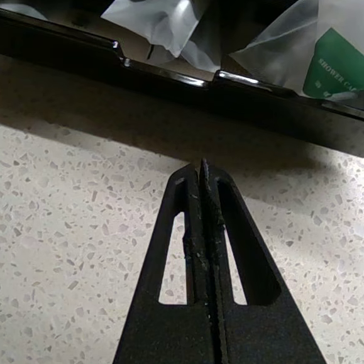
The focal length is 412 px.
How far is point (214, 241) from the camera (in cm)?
10.0
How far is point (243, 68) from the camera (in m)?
0.21
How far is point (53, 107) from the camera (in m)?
0.23
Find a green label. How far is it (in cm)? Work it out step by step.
Location: (351, 50)
Edge pixels: (320, 98), (360, 52)
Size in pixels = sqrt((360 - 320)^2 + (98 - 52)^2) = 61 px
Actual size: about 2.2 cm
Depth = focal length * actual size / size in pixels = 412 * 2.2 / 61 = 14.9 cm
